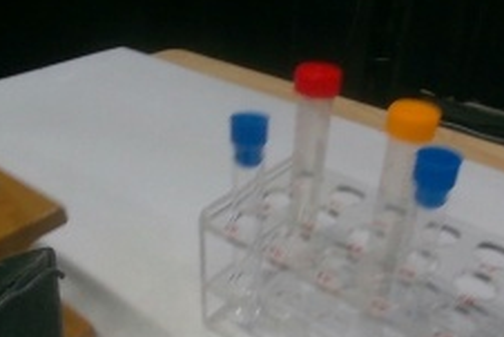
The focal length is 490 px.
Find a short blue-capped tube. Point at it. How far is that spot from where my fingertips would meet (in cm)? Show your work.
Where the fingertips would meet: pixel (285, 266), depth ~ 11.2 cm
Short blue-capped tube: pixel (248, 121), depth ~ 19.6 cm
Ahead = object depth - fingertip depth = 19.6 - 11.2 = 8.4 cm
Right of the fingertips ~ -0.8 cm
Down from the fingertips ~ -5.3 cm
Total distance = sqrt(ahead**2 + right**2 + down**2) = sqrt(8.4**2 + (-0.8)**2 + (-5.3)**2) = 10.0 cm
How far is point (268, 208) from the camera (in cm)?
22.9
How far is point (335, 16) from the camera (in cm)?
149.4
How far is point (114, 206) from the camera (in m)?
0.357
